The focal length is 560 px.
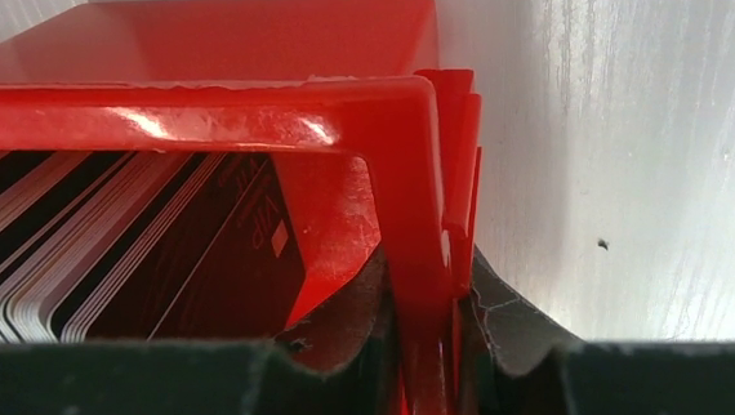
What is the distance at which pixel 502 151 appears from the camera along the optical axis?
6.73 inches

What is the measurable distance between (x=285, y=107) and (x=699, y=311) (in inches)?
7.38

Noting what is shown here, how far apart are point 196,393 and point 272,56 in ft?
0.301

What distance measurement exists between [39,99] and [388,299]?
0.205 feet

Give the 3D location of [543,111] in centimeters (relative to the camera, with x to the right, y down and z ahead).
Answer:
(5.2, -2.9, 16.0)

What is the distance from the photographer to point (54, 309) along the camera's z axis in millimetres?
112

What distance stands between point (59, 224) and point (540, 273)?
150mm

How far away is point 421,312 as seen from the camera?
10.3 centimetres

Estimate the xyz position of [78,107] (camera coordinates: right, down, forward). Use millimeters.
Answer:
(-43, -15, 87)

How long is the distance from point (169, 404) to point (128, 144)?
0.212 ft

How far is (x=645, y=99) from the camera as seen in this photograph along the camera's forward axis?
0.152 m

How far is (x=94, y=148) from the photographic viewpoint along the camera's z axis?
9.2 centimetres

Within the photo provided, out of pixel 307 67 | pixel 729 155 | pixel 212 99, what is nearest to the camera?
pixel 212 99

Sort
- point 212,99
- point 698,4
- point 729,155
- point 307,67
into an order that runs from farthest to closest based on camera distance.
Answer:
point 729,155, point 698,4, point 307,67, point 212,99

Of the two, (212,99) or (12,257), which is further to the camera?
(12,257)

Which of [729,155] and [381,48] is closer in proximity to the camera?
[381,48]

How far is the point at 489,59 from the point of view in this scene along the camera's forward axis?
153mm

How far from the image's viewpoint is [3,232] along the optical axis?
0.388 feet

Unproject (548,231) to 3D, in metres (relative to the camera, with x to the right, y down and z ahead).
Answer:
(0.063, 0.008, 0.187)

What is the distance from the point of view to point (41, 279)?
11.5 cm

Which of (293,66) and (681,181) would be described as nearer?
(293,66)

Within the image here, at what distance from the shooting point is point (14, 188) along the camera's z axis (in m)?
0.125

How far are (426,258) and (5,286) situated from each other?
7.9 centimetres
